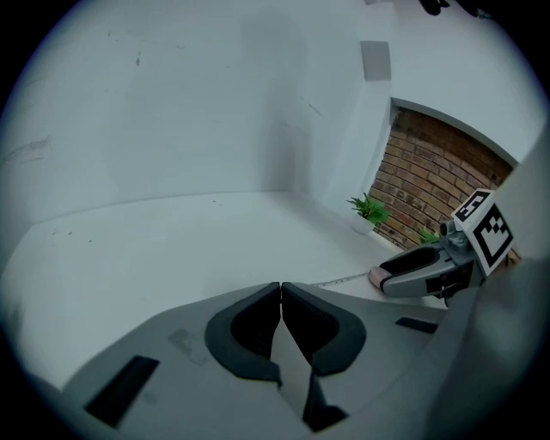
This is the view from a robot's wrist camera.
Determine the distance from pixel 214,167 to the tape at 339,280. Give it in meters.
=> Looks like 0.312 metres.
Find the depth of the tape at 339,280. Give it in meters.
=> I'd estimate 0.160 metres.
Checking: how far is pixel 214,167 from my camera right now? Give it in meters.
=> About 0.253 metres from the camera.
